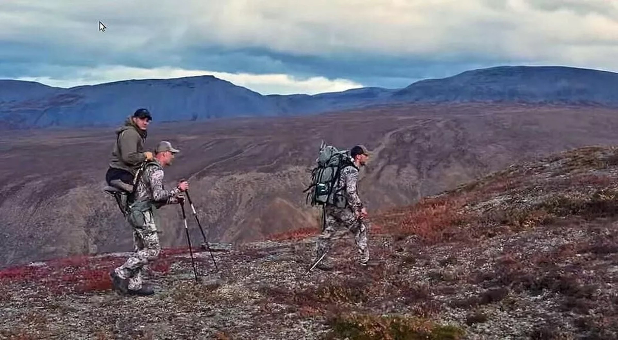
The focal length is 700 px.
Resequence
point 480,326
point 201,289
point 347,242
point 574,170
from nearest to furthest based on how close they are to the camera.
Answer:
point 480,326 → point 201,289 → point 347,242 → point 574,170

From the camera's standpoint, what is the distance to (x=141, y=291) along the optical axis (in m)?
15.6

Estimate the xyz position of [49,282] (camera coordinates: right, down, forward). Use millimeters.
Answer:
(-6641, 2893, 17969)

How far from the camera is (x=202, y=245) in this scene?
2294cm

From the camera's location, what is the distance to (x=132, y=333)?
13.0m

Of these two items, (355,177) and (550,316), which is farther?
(355,177)

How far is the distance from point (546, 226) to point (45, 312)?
13.8 m

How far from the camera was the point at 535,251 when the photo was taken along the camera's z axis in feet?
57.8

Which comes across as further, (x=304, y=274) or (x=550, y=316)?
(x=304, y=274)

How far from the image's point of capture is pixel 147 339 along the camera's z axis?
12711 mm

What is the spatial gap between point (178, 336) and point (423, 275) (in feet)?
21.3

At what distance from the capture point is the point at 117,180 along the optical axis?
1465 cm

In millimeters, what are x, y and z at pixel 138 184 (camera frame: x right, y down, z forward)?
(-3548, 300, 14594)

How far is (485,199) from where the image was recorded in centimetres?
2834

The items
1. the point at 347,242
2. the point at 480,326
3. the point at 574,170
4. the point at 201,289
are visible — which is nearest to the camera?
the point at 480,326

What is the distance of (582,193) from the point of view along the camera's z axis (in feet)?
77.9

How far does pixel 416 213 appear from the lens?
27359mm

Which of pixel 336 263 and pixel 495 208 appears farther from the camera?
pixel 495 208

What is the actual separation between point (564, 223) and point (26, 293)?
1471cm

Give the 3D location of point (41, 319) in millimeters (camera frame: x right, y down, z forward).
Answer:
(-5409, 3028, 14195)

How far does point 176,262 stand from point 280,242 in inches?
212

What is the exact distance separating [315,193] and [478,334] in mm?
5618

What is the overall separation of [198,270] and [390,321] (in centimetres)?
747
